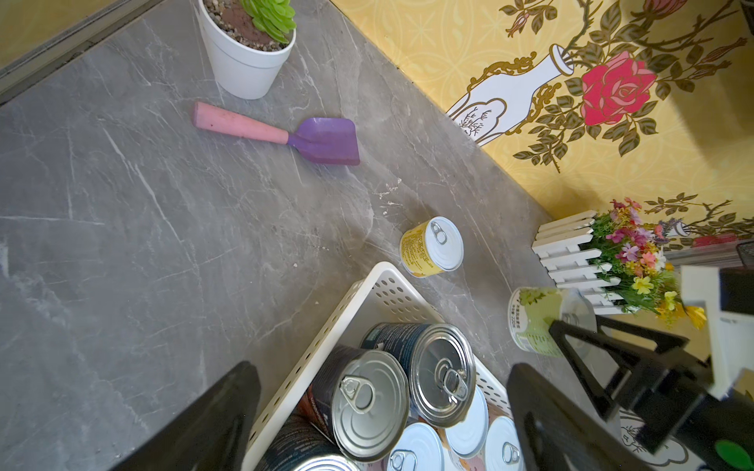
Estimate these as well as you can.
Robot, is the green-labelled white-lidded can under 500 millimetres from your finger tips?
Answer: yes
